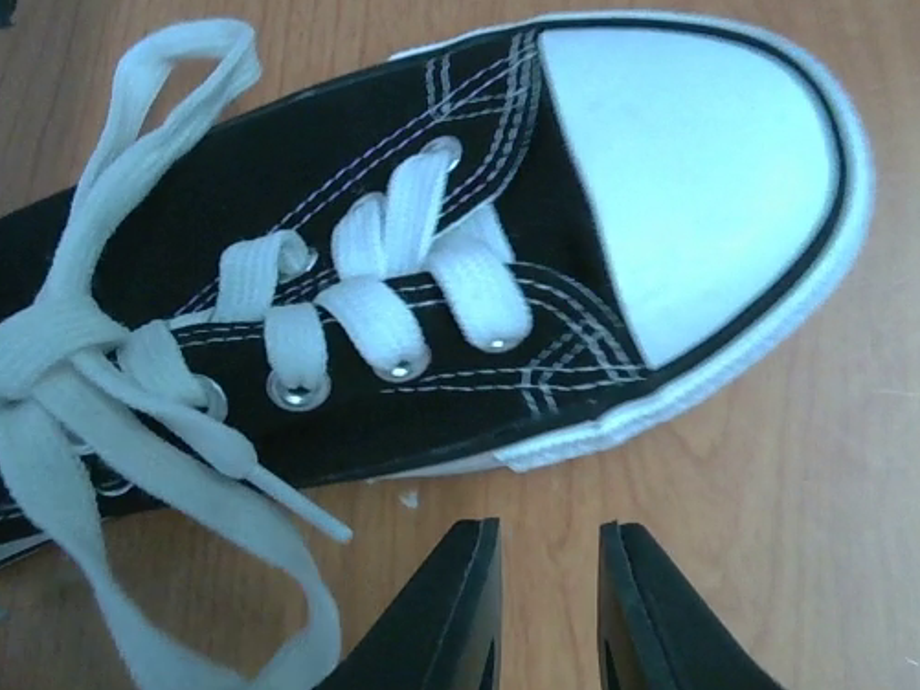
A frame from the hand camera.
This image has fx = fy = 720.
left or right of the jaws: the white sole
Tell me briefly.
Answer:
The white sole is positioned to the gripper's right.
left or right of the jaws: the metal eyelet @ 289,397
Tell me briefly.
Answer:
The metal eyelet @ 289,397 is positioned to the gripper's left.
left or right of the jaws: the knot
Tell me briefly.
Answer:
The knot is positioned to the gripper's left.
Is the knot higher or lower than the gripper's aim point in the wrist camera, and by what distance? Use a full sentence.
Answer:
The vertical component of the knot's offset from the gripper axis, in the wrist image, is 2.5 cm up.
How should the TCP move, along its own three axes, to reach the shoe @ 498,248? Use a full sentence.
Answer:
Getting the fingertips onto the shoe @ 498,248 requires moving 0.9 cm to the left, 2.9 cm up and 4.2 cm forward.
How much farther forward along the tool axis is the white sole than the fingertips? Use a full sentence.
Answer:
The approach-axis offset between the TCP and the white sole is 4.0 cm.
Where along the depth axis is the metal eyelet @ 289,397, counting from the camera? Tell me briefly.
Answer:
The metal eyelet @ 289,397 sits 11.6 cm from the camera.
Robot, how far forward along the tool axis is the knot from your fingertips? Use a full sentence.
Answer:
Moving straight along its axis, the tool tip reaches the level of the knot after 1.7 cm.
